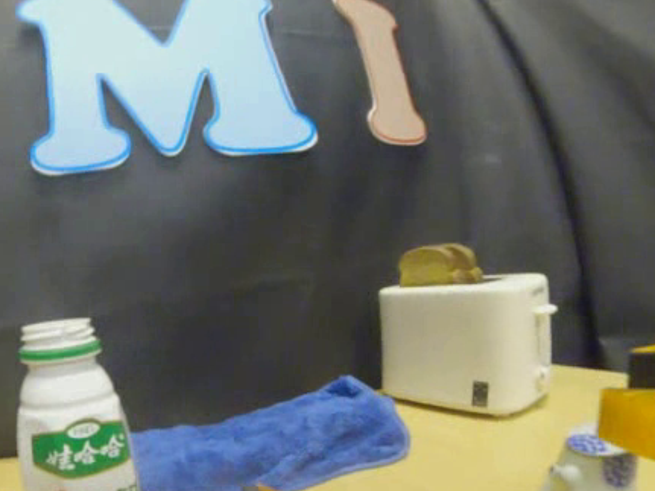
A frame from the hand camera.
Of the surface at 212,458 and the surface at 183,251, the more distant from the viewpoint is the surface at 183,251.
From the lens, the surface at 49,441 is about 16 centimeters away.
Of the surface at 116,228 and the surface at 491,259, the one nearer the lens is the surface at 116,228.
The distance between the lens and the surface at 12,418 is 44 centimeters.
